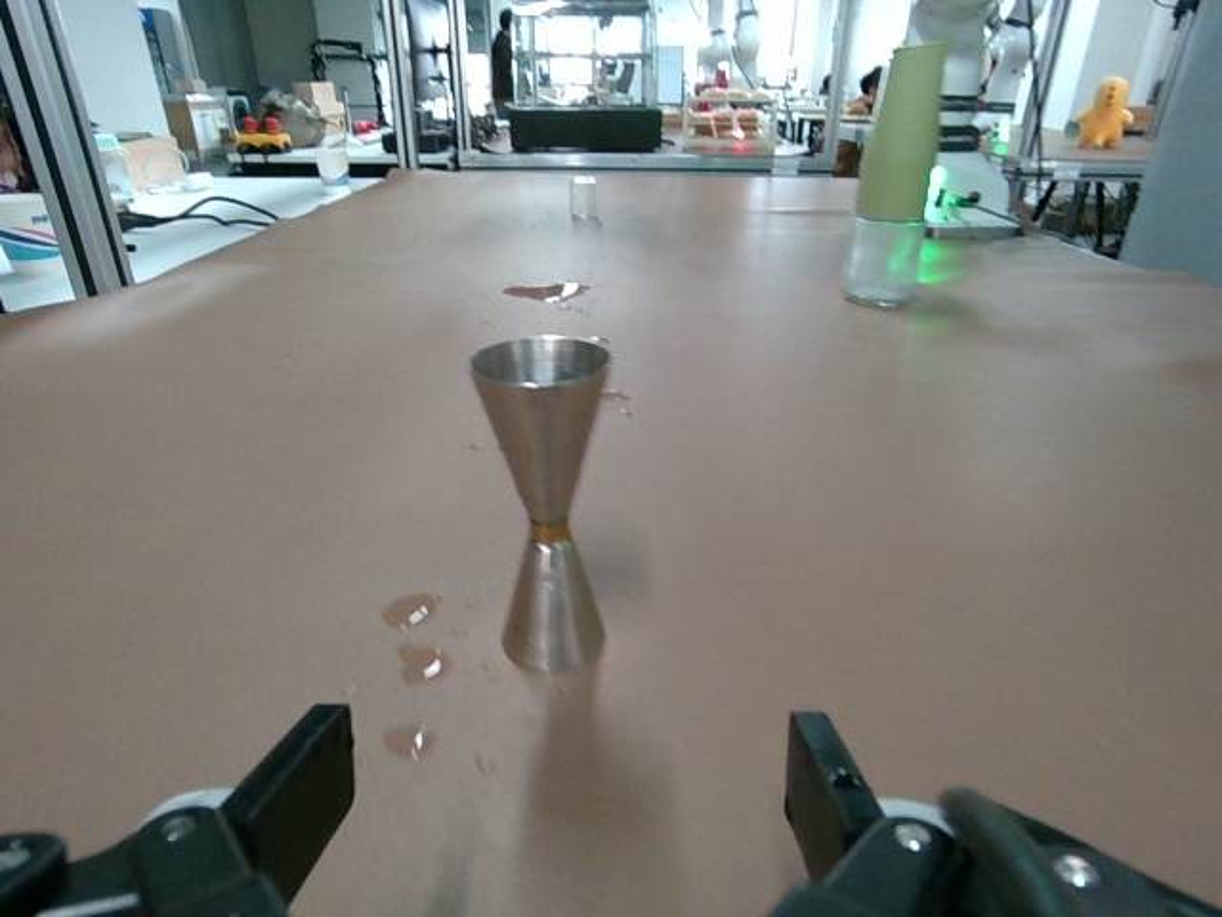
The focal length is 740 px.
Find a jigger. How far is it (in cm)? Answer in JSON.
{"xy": [545, 497], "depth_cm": 25.6}
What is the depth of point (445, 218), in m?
1.189
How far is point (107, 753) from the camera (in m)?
0.244
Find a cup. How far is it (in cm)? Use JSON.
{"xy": [585, 195], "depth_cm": 120.6}
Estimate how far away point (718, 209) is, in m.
1.323
